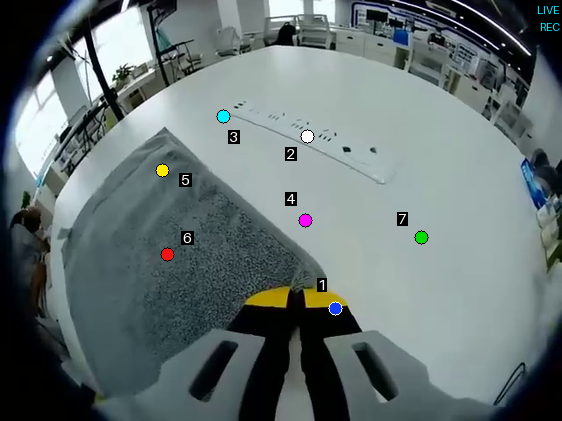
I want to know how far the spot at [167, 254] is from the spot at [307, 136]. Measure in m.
0.20 metres
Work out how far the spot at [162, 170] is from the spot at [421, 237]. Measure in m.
0.29 metres
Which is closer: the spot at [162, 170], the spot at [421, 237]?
the spot at [421, 237]
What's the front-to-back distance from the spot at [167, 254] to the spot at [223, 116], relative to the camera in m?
0.13 metres
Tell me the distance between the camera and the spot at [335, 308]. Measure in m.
0.08 metres
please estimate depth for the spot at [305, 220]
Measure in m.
0.16 metres
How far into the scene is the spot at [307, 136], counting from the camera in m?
0.22 metres
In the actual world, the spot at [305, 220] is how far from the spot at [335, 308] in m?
0.08 metres
